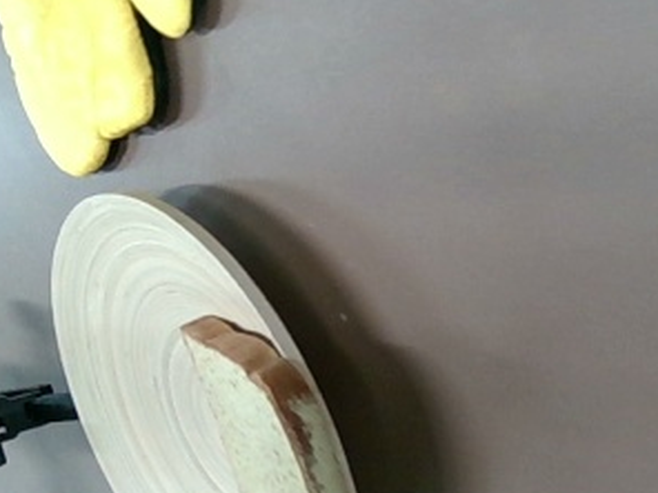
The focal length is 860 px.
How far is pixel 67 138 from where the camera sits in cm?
54.3

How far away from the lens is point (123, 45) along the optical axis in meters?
0.46

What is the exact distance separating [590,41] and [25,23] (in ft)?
1.09

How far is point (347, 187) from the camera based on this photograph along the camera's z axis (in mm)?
393

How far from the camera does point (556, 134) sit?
0.976 feet

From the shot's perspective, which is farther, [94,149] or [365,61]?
[94,149]

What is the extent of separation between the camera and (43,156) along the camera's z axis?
2.092 feet

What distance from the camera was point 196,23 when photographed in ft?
1.46

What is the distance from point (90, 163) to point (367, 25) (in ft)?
0.83

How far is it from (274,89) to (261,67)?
0.042ft

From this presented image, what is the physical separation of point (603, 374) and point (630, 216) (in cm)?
6.3

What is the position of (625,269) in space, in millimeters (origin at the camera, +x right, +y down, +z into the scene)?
(103, 8, 289)

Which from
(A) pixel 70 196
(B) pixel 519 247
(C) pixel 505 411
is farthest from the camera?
(A) pixel 70 196

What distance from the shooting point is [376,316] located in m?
0.40

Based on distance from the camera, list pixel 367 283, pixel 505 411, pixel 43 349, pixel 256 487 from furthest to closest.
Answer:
pixel 43 349 > pixel 256 487 > pixel 367 283 > pixel 505 411

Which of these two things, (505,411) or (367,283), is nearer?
(505,411)

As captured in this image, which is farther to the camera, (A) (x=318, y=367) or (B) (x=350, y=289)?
(A) (x=318, y=367)

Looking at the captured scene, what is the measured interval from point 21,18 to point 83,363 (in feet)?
0.73

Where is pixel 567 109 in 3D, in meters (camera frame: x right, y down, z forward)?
(0.081, -0.046, 0.291)

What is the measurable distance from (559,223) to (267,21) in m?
0.17

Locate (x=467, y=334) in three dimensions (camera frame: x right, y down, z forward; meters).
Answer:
(0.059, 0.037, 0.358)

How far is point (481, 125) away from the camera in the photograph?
0.32m

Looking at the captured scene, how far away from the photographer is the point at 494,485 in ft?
1.22
